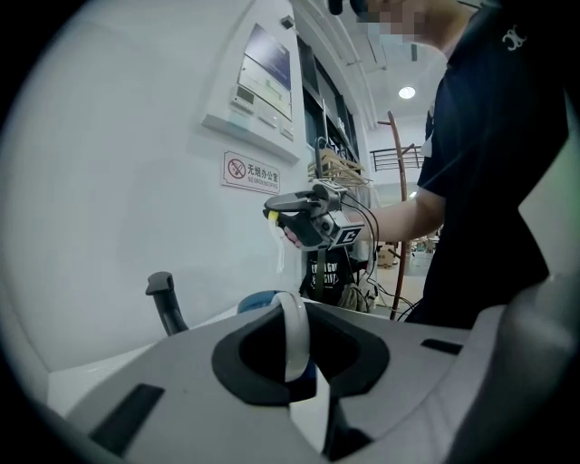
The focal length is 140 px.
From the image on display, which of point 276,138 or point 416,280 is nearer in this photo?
point 276,138

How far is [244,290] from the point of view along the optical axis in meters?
0.413

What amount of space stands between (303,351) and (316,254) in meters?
0.509

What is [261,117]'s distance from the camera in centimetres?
38.4

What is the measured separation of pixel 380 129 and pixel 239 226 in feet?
16.898

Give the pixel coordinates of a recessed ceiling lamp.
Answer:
[407,92]

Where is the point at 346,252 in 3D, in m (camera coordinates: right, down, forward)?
(0.236, 0.084, 0.566)

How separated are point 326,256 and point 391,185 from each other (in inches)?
173.43

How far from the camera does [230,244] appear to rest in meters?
0.382

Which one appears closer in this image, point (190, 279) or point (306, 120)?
point (190, 279)

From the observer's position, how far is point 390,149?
3.191 m

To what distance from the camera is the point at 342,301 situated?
48.4 centimetres

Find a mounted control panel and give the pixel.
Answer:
[259,82]

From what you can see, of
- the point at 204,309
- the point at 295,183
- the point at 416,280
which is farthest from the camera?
the point at 416,280

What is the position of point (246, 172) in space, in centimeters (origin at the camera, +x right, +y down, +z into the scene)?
(-15.0, -20.2, 42.2)

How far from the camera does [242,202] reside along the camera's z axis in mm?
413

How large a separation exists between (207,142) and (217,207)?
19.1 cm

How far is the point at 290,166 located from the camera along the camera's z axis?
23.89 inches

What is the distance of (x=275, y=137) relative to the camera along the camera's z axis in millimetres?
448
